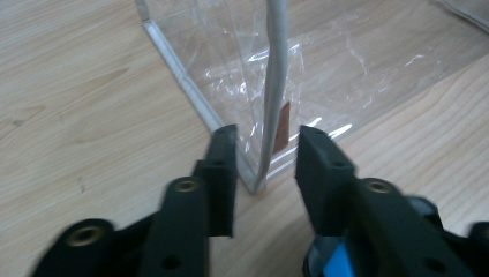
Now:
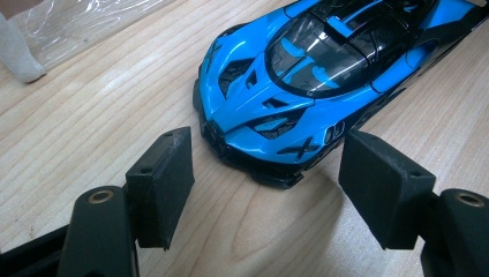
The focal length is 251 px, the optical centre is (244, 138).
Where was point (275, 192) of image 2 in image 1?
out of view
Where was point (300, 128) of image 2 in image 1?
out of view
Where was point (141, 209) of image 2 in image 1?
on the gripper
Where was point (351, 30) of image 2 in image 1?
out of view
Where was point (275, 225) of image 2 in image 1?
out of view
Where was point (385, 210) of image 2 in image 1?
on the gripper
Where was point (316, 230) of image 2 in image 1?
out of view
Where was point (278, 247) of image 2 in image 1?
out of view
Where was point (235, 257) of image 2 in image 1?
out of view
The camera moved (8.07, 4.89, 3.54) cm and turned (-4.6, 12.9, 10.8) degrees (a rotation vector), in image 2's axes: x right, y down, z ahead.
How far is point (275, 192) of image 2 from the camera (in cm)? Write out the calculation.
In image 1: out of view, so can't triangulate
Depth by eye ≈ 10.6 cm
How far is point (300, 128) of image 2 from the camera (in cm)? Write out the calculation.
In image 1: out of view, so can't triangulate
Depth by eye ≈ 8.6 cm
